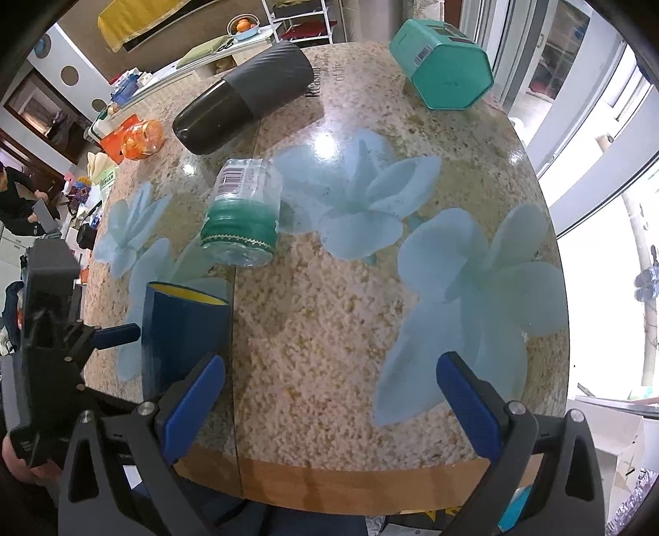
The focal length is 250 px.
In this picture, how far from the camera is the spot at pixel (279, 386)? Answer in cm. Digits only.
19.7
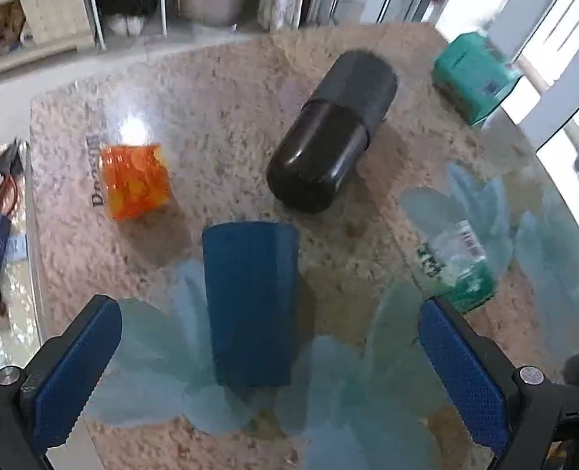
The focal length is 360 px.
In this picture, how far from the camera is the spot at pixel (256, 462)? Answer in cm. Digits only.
25.2
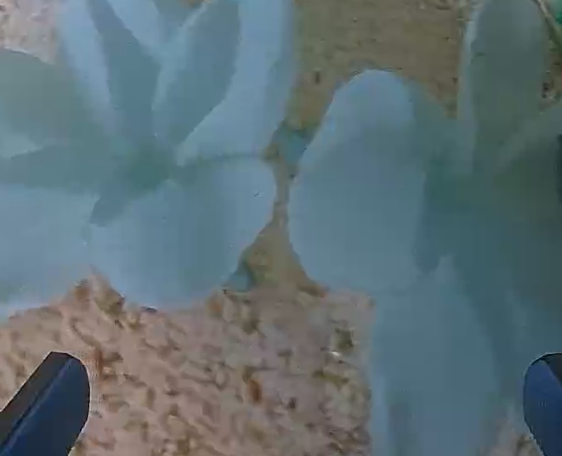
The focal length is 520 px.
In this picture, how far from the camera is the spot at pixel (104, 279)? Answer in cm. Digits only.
18.2
